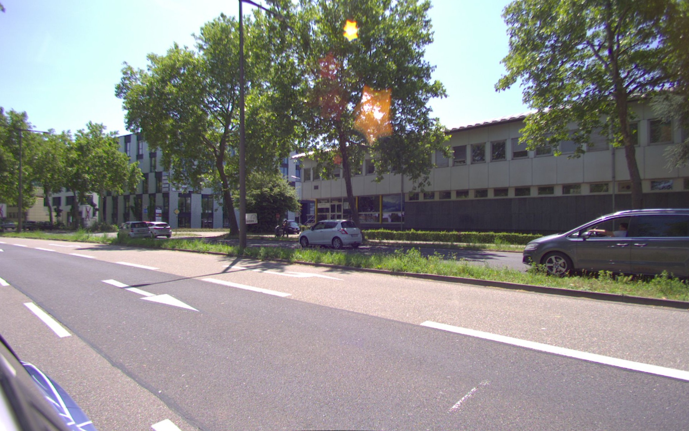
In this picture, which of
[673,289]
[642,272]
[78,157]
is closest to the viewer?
[673,289]

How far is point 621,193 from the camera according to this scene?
866 inches

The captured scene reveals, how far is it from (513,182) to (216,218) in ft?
182

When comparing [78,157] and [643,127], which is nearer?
[643,127]

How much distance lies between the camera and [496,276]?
808 centimetres

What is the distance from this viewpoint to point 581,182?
22947mm

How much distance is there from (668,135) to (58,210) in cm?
9821

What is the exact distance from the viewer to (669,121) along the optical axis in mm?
22230

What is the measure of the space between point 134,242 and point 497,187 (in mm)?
24870

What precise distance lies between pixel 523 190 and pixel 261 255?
22321 millimetres

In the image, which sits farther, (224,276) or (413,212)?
(413,212)

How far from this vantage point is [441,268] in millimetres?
9114

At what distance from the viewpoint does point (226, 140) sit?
29332 millimetres

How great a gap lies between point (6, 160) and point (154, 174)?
85.9ft

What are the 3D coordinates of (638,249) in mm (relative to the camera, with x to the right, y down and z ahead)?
(6837, 773, 8174)

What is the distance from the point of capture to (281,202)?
45416 mm

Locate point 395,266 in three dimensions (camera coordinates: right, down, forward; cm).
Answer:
(154, 138, 976)

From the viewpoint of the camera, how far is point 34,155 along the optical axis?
44137 millimetres

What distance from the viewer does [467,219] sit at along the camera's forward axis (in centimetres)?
2839

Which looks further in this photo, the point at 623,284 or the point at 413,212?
the point at 413,212

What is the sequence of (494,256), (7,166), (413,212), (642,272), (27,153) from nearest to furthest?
1. (642,272)
2. (494,256)
3. (413,212)
4. (7,166)
5. (27,153)

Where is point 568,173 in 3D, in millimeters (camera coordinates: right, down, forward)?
(15004, -2575, 23462)

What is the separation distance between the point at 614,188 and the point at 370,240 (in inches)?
625
